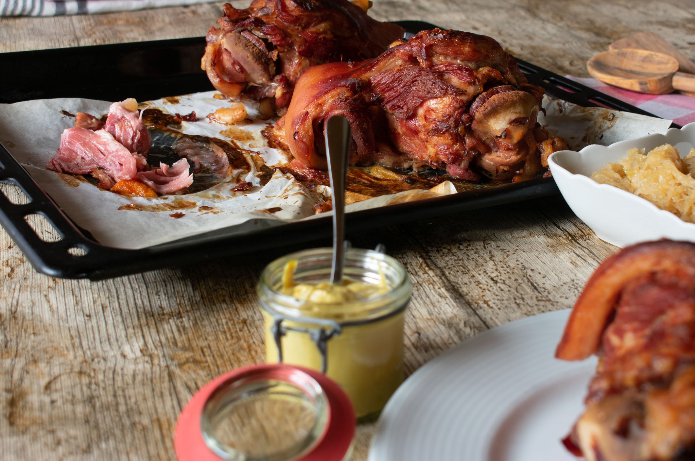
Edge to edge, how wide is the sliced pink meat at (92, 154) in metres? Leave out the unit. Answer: 0.033
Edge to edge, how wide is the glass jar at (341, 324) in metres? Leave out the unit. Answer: 0.074
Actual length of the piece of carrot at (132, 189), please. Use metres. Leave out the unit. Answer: 0.033
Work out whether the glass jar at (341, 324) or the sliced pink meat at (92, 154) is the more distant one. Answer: sliced pink meat
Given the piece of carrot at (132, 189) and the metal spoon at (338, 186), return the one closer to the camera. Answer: metal spoon
